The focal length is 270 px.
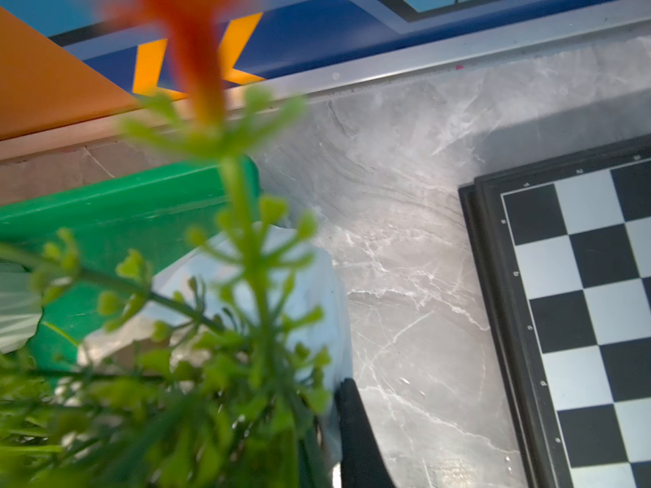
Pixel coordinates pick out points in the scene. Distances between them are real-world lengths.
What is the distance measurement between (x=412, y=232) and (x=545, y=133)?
133 mm

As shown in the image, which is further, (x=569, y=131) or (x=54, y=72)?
(x=54, y=72)

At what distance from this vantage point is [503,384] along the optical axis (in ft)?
0.738

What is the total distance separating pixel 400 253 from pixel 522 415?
151 millimetres

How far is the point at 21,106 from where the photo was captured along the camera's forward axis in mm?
289

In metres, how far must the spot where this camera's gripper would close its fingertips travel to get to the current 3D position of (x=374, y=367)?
0.159

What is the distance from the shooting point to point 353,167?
0.817ft

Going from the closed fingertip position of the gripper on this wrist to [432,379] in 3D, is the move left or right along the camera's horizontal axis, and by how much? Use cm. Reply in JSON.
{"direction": "right", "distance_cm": 8.9}

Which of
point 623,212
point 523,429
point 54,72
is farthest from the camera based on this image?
point 54,72

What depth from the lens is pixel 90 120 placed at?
0.319 meters

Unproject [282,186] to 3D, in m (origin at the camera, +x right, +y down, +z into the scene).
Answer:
(-0.041, -0.051, 0.259)

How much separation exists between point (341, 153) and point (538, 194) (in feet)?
0.511

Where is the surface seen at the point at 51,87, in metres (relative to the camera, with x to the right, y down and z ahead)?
(-0.267, -0.142, 0.268)

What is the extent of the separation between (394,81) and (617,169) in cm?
18.3

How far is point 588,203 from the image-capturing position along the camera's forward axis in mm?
185

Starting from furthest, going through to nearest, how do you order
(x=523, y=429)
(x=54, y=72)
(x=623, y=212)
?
(x=54, y=72)
(x=523, y=429)
(x=623, y=212)

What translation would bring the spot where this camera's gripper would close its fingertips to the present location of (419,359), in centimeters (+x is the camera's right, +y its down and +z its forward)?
(7.8, 4.3, 14.0)

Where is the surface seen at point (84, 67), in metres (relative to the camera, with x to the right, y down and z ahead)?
(-0.220, -0.150, 0.250)

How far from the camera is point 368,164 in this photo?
0.247 metres

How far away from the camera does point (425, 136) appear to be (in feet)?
0.787

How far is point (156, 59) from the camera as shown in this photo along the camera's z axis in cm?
24.8

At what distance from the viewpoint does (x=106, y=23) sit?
0.690 ft

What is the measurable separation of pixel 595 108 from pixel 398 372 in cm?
26.2

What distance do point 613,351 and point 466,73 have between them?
8.85 inches

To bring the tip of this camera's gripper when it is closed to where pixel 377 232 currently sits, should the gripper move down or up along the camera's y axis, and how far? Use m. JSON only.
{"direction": "up", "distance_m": 0.059}

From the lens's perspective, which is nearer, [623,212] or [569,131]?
[623,212]

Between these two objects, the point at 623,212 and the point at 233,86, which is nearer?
the point at 623,212
